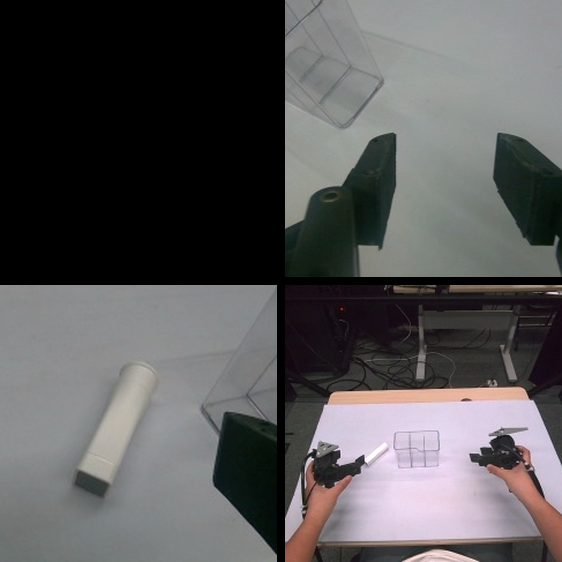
What's the depth of the white tube at <116, 426> in this frame? (in metres) -> 0.187 meters
How long would a straight line from point <211, 304> to the white tube at <116, 426> be? (in metres) -> 0.211 meters
Tell me how far into the scene point <211, 304> sits, measured from the camera. (in metres) -> 0.343 meters
camera to point <166, 451> distance pls
(in metres) -> 0.214 meters
How far does point <135, 458> lie from the point of view of this shot? (in metres) -> 0.204 meters
